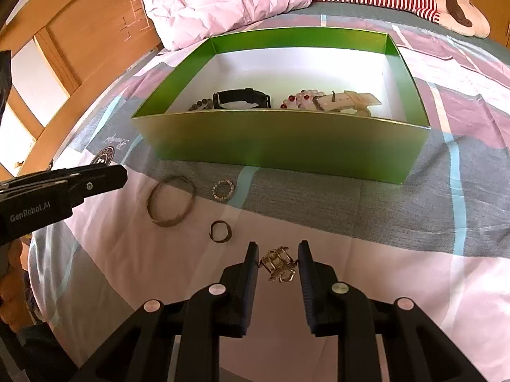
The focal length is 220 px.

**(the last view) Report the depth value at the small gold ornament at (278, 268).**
The small gold ornament at (278, 268) sits about 125 millimetres away.

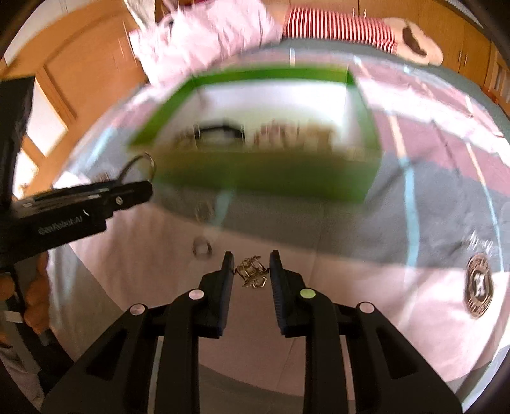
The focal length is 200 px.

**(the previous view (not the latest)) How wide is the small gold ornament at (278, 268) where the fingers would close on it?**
It measures about 17 millimetres.

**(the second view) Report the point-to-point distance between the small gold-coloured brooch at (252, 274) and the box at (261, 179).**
roughly 91 millimetres

